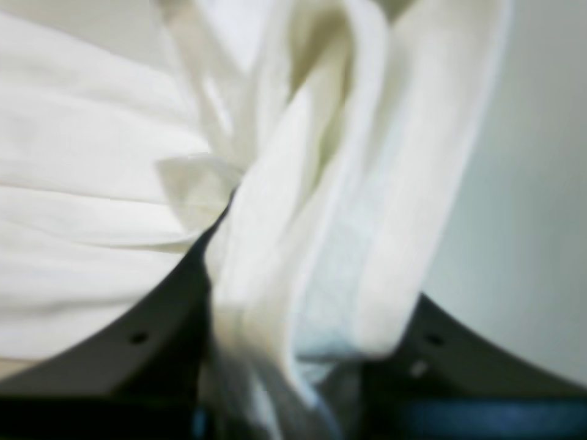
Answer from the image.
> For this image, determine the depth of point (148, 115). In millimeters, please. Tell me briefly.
Point (148, 115) sits 205 mm from the camera.
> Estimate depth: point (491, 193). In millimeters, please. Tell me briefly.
Point (491, 193) is at a depth of 252 mm.
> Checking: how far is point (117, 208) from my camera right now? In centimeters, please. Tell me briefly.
The depth of point (117, 208) is 18.8 cm.
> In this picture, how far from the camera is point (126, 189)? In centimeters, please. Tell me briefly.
The distance from the camera to point (126, 189) is 19.2 cm.
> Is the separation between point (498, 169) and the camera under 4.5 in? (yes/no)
No.
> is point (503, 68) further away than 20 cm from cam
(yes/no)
Yes.
